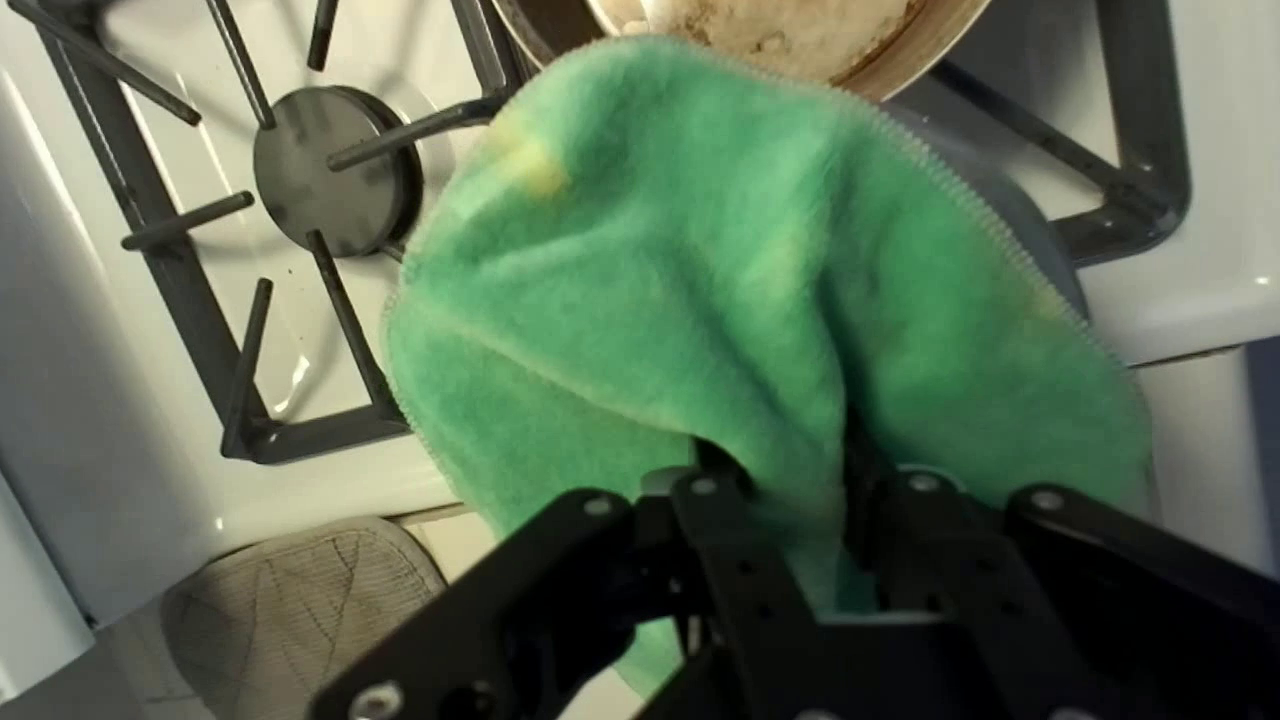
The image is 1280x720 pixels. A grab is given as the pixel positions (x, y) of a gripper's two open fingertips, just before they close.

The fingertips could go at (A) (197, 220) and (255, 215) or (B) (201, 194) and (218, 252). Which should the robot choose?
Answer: B

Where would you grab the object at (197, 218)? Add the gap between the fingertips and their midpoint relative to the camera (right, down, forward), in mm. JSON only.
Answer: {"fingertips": [[213, 189], [236, 245]], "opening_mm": 29, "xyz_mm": [-213, -74, 373]}

